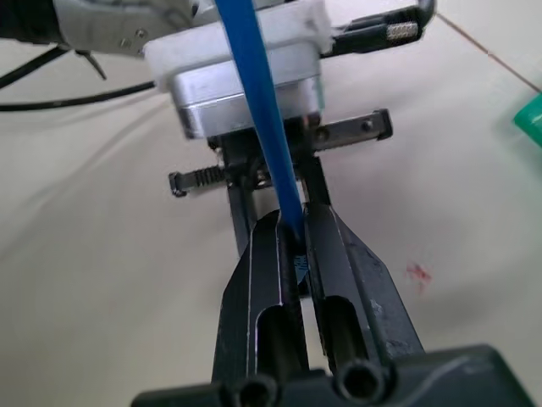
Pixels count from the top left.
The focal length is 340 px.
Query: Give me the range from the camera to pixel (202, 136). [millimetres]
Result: Around 102 millimetres.
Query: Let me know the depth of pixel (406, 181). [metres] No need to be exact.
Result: Around 0.20 metres.
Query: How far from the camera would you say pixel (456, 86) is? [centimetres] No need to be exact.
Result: Around 23 centimetres.
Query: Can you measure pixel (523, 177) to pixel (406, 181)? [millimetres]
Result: Around 69 millimetres.
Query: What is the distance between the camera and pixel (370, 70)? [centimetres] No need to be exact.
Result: Around 24 centimetres.
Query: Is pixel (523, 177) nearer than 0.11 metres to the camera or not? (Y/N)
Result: N.
